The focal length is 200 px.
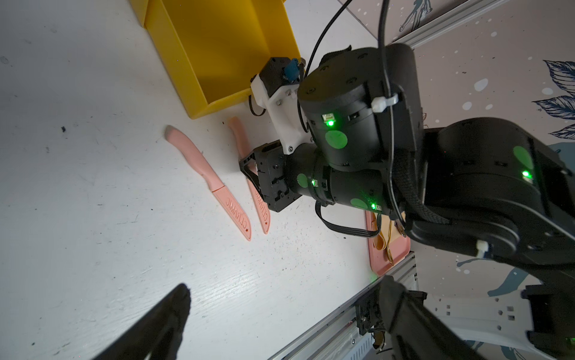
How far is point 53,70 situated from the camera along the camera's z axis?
0.184 meters

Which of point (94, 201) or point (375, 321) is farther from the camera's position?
point (375, 321)

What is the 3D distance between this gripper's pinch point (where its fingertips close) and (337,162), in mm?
96

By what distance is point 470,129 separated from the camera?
0.142m

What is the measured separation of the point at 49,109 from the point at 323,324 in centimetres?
48.3

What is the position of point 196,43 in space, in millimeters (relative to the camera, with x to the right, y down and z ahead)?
(-120, -167, 272)

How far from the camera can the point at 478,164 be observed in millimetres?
129

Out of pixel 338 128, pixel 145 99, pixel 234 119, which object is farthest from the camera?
pixel 234 119

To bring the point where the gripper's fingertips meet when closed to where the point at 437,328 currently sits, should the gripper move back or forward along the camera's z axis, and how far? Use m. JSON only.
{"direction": "back", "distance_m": 0.030}

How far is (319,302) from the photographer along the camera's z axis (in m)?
0.391

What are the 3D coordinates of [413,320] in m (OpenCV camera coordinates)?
(0.046, 0.049, 0.073)

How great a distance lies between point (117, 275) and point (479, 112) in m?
0.915

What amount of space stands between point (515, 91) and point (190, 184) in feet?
2.808

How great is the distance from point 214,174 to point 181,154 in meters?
0.046

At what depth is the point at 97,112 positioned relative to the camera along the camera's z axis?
202mm

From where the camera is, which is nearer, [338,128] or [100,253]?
[338,128]

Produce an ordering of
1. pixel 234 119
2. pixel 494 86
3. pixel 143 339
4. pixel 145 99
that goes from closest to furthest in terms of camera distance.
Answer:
pixel 143 339 → pixel 145 99 → pixel 234 119 → pixel 494 86

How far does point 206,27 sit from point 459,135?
320 mm

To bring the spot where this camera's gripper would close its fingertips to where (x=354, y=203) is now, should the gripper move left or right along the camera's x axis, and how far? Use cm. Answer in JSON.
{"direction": "right", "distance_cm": 5.8}

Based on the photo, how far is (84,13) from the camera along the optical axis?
0.202 metres

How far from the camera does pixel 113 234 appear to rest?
203mm

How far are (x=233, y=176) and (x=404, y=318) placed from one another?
0.829ft

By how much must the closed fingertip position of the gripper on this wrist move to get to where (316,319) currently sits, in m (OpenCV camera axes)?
(0.056, 0.203, 0.286)

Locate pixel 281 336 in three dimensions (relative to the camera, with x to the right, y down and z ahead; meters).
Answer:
(-0.007, 0.243, 0.327)

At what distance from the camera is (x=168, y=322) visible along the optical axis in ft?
0.254

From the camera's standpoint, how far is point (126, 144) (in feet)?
0.706
